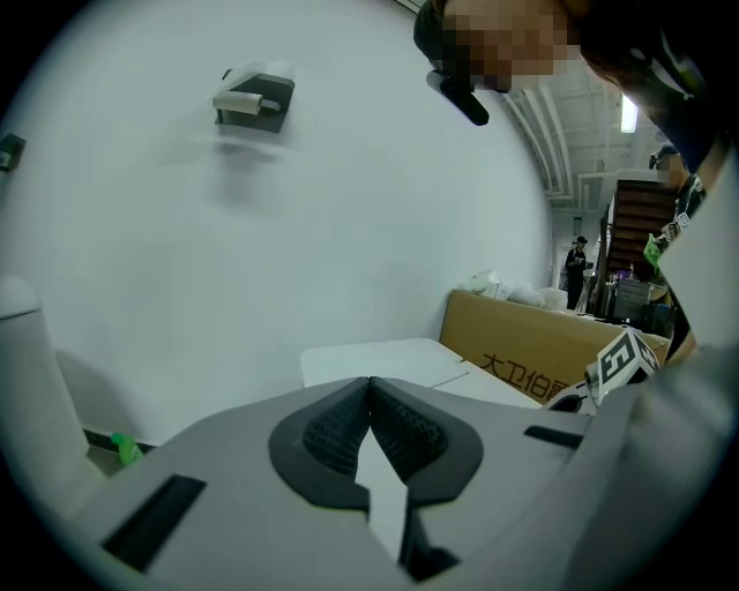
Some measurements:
how far away is the wall at pixel 289,230 from the camera in this shot
Use m.
=> 0.396
With point 419,418 as zero, what's the depth of point 280,254? Use m.
=> 0.332
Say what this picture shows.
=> A fisheye view past a grey and black gripper shows a white surface, a plain wall, a large cardboard box and people in an indoor workspace.
how far is point 234,159 from the wall at pixel 289,230 in real life
Use m.
=> 0.230
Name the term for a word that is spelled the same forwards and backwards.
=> A palindrome
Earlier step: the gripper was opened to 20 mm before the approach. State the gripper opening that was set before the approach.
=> The gripper was opened to 20 mm.
What depth does the camera see point 234,159 at? Use m.
=> 0.294
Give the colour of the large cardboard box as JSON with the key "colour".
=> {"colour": "brown"}
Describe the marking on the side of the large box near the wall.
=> It has large dark Chinese characters printed on it.
